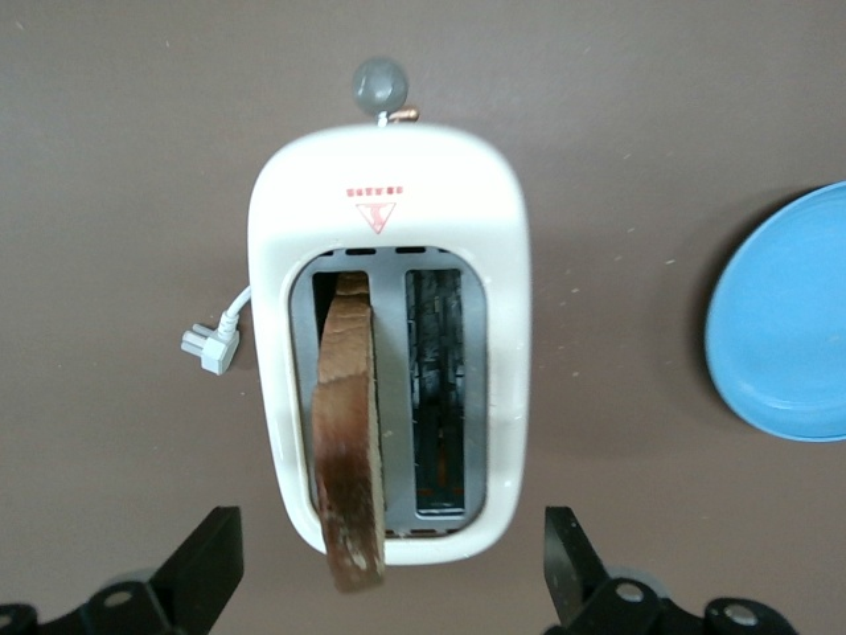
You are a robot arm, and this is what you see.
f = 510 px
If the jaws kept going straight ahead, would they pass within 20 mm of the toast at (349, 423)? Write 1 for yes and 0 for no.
0
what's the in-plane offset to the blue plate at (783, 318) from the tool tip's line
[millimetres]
Right 281 mm / up 46 mm.
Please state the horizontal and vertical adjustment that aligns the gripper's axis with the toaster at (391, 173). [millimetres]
Left 4 mm / up 119 mm.
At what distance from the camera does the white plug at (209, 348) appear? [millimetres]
~382 mm.
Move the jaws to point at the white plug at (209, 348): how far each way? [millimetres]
Left 153 mm / up 24 mm.
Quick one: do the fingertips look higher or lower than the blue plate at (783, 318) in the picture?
Lower.
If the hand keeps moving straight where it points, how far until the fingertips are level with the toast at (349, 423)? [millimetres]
~13 mm.
